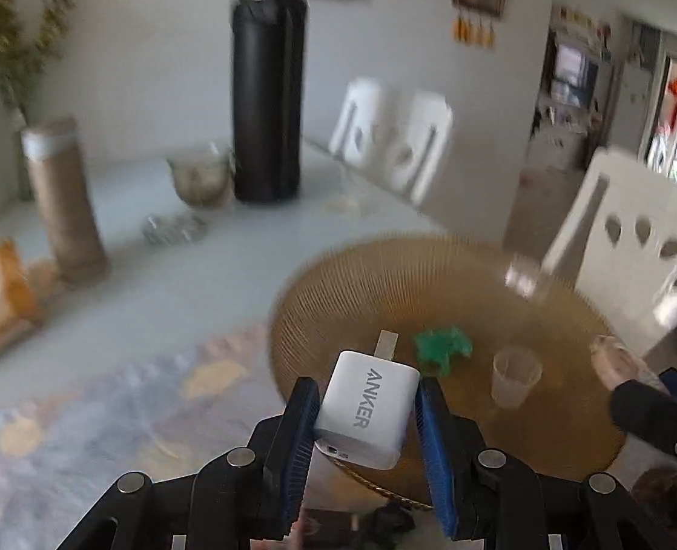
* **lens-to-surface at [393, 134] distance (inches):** 30.1
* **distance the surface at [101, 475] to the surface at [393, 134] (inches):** 30.6
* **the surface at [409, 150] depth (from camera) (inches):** 28.6
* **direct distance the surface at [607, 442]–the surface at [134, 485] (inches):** 9.5
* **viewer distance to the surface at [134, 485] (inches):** 2.5
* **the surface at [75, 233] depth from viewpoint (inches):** 13.8
